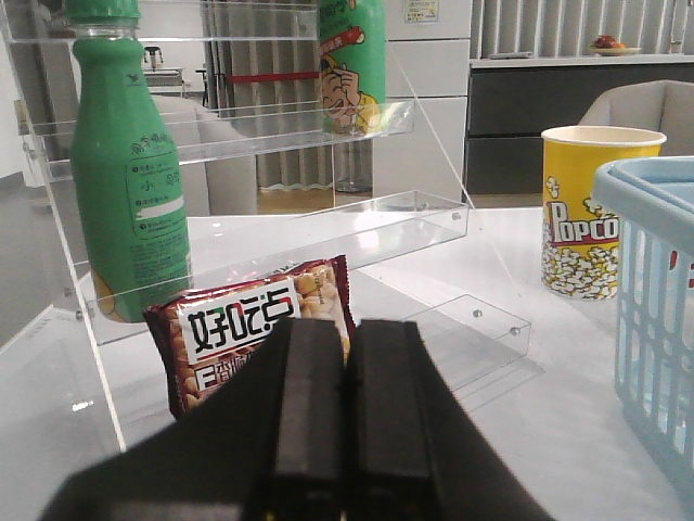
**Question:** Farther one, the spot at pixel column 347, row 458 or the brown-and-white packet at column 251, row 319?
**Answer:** the brown-and-white packet at column 251, row 319

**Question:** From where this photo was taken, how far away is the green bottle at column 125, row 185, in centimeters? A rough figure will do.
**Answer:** about 33 centimeters

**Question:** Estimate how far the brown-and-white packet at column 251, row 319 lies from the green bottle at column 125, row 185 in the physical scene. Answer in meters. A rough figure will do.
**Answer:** about 0.11 meters

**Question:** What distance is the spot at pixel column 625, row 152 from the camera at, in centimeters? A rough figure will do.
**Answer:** about 52 centimeters

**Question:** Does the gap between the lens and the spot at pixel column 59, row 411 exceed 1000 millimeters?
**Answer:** no

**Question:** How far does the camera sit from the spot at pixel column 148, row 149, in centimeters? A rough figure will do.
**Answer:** about 33 centimeters

